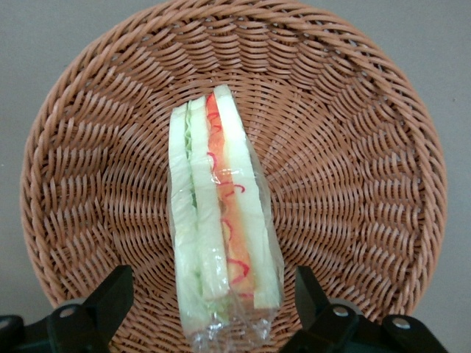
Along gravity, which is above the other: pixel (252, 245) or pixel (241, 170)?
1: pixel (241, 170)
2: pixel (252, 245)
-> 2
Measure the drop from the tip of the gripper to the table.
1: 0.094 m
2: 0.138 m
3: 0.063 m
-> 1
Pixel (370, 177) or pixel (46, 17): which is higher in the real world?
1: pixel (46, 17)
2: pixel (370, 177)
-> 2
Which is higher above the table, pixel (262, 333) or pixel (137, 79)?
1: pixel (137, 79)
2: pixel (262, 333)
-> 2
